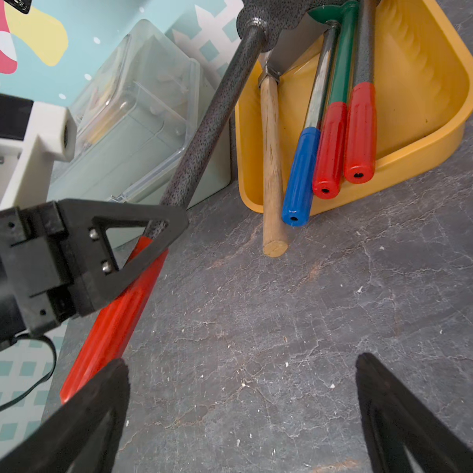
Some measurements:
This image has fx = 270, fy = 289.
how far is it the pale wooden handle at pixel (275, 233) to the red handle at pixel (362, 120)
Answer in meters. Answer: 0.128 meters
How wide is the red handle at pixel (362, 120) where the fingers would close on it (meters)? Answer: 0.025 meters
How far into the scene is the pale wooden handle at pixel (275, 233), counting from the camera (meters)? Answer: 0.245 meters
